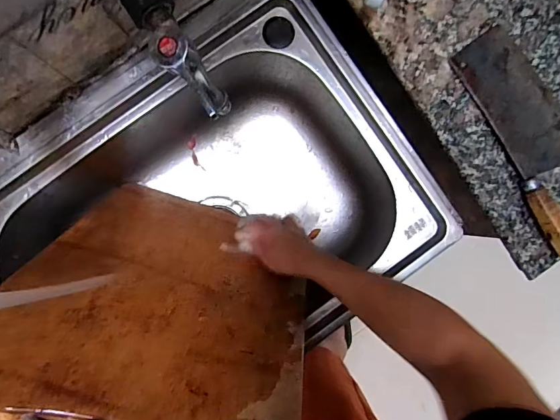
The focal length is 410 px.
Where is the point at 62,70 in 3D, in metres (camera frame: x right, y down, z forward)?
(-0.220, -0.141, 0.426)

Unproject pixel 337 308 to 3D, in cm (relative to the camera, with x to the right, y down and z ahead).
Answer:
(6.9, 11.9, 48.1)

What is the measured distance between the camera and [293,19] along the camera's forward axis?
0.49 m

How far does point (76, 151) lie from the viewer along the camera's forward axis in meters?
0.48

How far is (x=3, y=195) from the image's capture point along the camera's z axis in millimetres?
474

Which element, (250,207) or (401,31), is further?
(250,207)

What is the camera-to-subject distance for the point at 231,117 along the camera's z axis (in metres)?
0.65

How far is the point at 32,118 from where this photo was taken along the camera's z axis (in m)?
0.47

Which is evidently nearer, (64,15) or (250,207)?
(64,15)

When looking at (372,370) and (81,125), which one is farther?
(372,370)

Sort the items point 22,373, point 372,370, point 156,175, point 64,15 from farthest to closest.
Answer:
1. point 372,370
2. point 156,175
3. point 64,15
4. point 22,373

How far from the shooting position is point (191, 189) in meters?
0.67

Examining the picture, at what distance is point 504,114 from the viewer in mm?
477

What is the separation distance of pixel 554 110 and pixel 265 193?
0.41 metres

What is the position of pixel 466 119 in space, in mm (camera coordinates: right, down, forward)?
(222, -106, 481)

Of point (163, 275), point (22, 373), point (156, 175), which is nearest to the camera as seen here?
point (22, 373)

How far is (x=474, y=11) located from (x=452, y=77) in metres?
0.08

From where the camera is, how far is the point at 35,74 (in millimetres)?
404

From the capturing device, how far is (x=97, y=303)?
1.301 feet

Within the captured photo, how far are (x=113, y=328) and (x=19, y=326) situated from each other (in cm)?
7.4

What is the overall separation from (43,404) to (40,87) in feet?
1.00

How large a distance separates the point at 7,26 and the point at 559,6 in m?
0.58

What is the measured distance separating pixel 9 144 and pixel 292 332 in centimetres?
37.9
